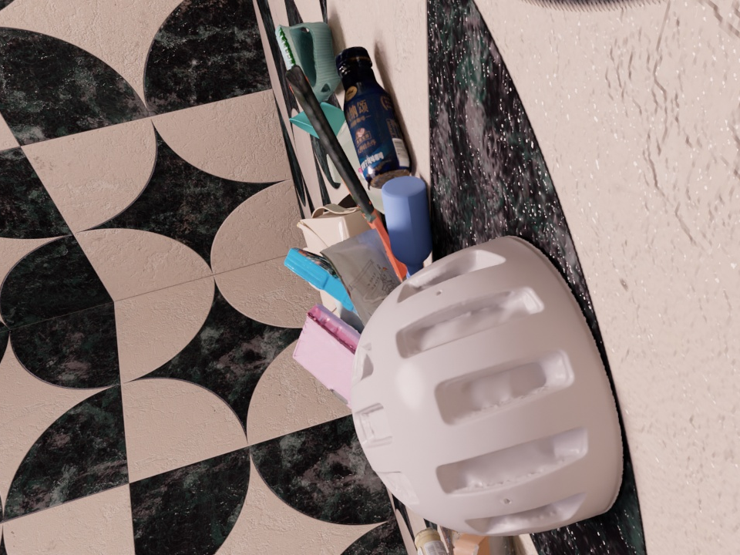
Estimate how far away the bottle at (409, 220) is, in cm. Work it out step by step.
Edge pixels: (401, 176), (414, 273)
Physical size ≈ 10.9 cm
Size in pixels = sqrt((414 - 401)^2 + (273 - 176)^2) = 98 px
Focal length ≈ 710 px
Depth = focal length * physical size / size in pixels = 710 * 10.9 / 98 = 79.0 cm
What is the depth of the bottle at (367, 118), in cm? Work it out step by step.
Edge pixels: (350, 47), (389, 179)
Physical size ≈ 15.6 cm
Size in pixels = sqrt((389 - 350)^2 + (179 - 47)^2) = 138 px
Depth = focal length * physical size / size in pixels = 710 * 15.6 / 138 = 80.3 cm
